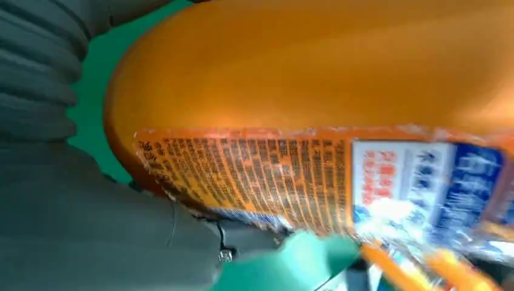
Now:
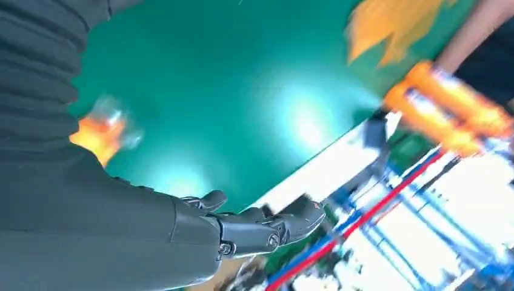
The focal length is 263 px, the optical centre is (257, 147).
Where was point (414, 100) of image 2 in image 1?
[393, 257]
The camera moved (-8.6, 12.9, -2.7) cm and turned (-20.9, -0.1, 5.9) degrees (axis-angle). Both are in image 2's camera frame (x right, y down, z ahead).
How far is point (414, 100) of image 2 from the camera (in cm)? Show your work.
Match in image 1: (393, 257)
Lens distortion: small
Without the rotation = (393, 257) rotated by (20.9, 0.1, -5.9) degrees = (389, 142)
Disparity in y = 142 - 100 = 42 px
Pixels from centre = 142 - 147 = -5 px
Depth = (focal length · move down - pixels from centre · move ahead) / disparity = (263 · 12.9 - (-5) · (-2.7)) / 42 = (3392.7 - 13.5) / 42 = 3379.2 / 42 = 80.5 cm
